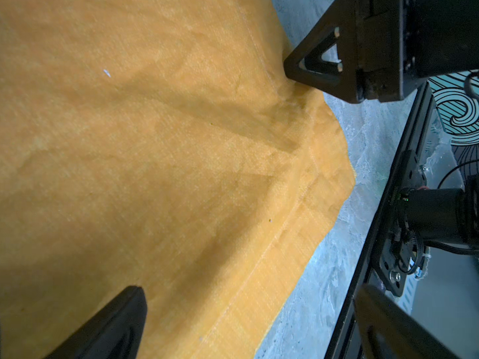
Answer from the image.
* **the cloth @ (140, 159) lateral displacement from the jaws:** left 6.4cm
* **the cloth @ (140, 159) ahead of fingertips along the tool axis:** 5.4cm
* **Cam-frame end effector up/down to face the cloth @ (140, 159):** up
